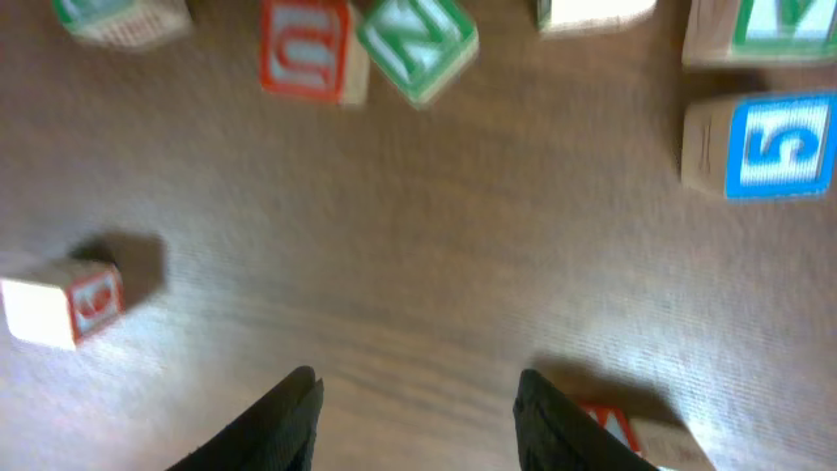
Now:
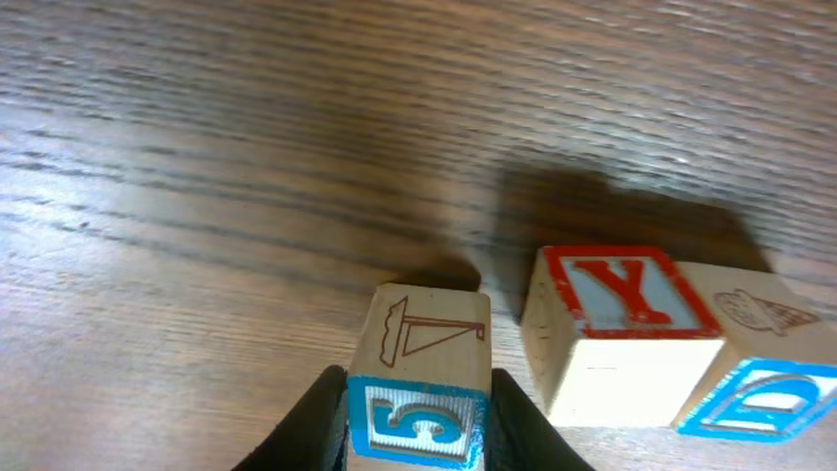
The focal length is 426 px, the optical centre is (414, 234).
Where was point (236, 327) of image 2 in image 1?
[384, 433]
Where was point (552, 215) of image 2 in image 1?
[561, 387]
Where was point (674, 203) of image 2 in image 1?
[624, 387]
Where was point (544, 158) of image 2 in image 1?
[555, 359]
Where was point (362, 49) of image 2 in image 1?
[477, 308]
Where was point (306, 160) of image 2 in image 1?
[444, 349]
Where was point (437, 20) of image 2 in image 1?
[509, 300]
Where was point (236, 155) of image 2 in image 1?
[413, 343]
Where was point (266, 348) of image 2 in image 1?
[396, 449]
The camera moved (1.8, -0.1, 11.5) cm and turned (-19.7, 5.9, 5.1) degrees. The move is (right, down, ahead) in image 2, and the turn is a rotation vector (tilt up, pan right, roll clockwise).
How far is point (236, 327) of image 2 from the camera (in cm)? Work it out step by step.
In image 1: (384, 433)
Lens distortion: small
Without the rotation = (384, 433) rotated by (19.7, -5.9, -5.1) degrees = (354, 279)
Shift in x = 354 − 236 = 118 px
Pixels from centre = 354 − 414 = -60 px
Depth = (focal length × move right − pixels from centre × move ahead) ÷ shift = (426 × 1.8 − (-60) × 11.5) ÷ 118 = (766.8 − (-690)) ÷ 118 = 1456.8 ÷ 118 = 12.3 cm
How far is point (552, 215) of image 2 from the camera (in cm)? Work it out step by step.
In image 1: (561, 387)
Lens distortion: small
Without the rotation = (561, 387) rotated by (19.7, -5.9, -5.1) degrees = (512, 222)
Shift in x = 512 − 552 = -40 px
Pixels from centre = 512 − 414 = 98 px
Depth = (focal length × move right − pixels from centre × move ahead) ÷ shift = (426 × 1.8 − 98 × 11.5) ÷ (-40) = (766.8 − 1127) ÷ (-40) = -360.2 ÷ (-40) = 9.0 cm
